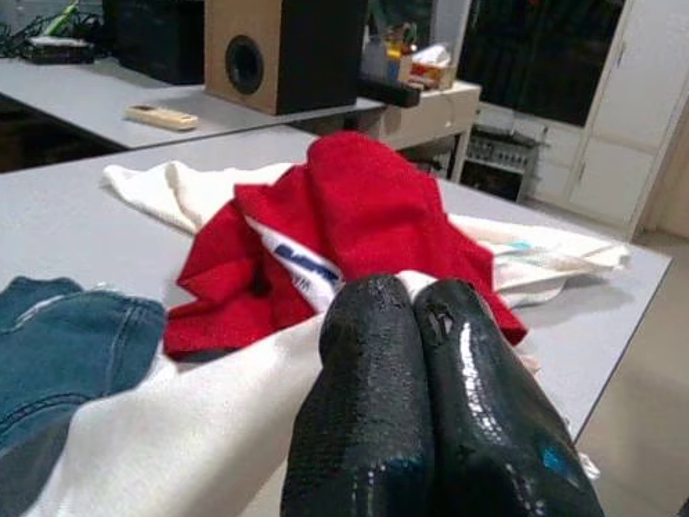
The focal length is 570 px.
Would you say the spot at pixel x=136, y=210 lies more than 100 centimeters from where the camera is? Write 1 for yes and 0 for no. 0
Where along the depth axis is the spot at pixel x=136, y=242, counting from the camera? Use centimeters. The depth is 57.3 centimeters.
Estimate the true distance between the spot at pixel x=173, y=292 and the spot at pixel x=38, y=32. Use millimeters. My estimate is 1084 millimeters.
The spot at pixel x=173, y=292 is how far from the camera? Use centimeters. About 49.9 centimeters from the camera.
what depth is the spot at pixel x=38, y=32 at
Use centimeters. 127.4 centimeters or so.
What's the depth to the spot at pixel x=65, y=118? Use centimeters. Approximately 89.9 centimeters.
